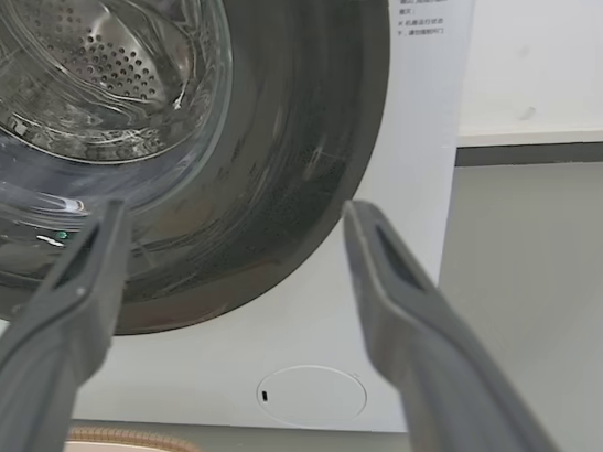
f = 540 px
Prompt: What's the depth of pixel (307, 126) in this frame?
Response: It's roughly 349 millimeters from the lens.

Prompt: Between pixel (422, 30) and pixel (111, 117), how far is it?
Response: ~261 millimeters

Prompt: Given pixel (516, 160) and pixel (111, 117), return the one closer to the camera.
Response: That's pixel (111, 117).

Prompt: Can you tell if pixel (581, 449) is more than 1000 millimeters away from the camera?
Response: no

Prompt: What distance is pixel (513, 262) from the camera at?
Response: 885 millimeters.

